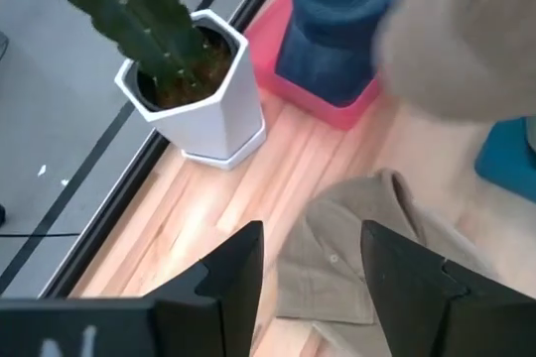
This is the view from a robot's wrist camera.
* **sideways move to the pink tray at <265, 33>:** left by 3.9 cm
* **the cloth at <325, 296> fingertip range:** 24.5 cm
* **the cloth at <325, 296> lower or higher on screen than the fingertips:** lower
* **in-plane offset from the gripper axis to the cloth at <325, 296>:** right by 3.1 cm and down by 16.9 cm
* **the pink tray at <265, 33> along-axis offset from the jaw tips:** 40.2 cm
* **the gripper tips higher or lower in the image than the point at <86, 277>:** higher
